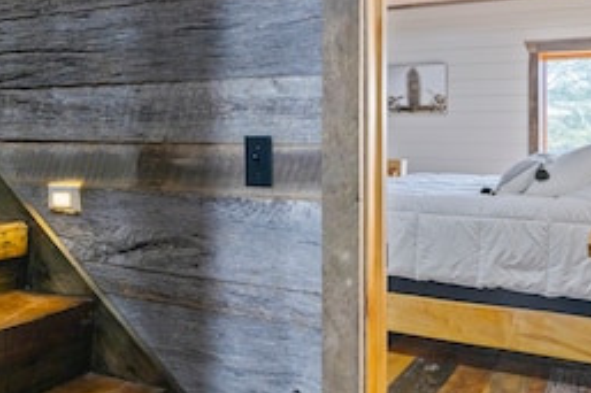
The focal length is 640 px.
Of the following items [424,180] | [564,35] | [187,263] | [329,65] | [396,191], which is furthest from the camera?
[564,35]

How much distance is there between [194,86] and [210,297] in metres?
0.56

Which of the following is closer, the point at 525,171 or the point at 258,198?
the point at 258,198

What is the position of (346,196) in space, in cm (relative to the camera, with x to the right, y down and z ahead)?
(11, -1, 148)

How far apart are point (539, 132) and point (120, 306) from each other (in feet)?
19.4

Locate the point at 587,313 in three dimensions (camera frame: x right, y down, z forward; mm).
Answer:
(1398, 546, 3185)

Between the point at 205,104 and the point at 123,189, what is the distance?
0.38 m

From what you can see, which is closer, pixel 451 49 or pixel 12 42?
pixel 12 42

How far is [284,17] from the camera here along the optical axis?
154cm

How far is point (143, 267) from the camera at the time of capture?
1.85 metres

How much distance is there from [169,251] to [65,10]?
0.80 m

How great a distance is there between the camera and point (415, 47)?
7.48 meters

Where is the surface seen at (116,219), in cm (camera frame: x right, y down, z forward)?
(-53, 6, 189)

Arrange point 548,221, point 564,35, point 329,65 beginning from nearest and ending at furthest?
point 329,65 < point 548,221 < point 564,35

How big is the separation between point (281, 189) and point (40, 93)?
2.99 ft

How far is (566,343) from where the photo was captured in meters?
3.25

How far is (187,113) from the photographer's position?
5.62 ft

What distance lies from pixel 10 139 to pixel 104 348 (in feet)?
2.43

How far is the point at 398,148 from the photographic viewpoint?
7586 mm

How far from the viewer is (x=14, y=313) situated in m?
1.85

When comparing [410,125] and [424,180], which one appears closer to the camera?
[424,180]

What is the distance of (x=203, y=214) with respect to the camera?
1.72m

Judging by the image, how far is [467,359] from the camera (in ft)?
11.7
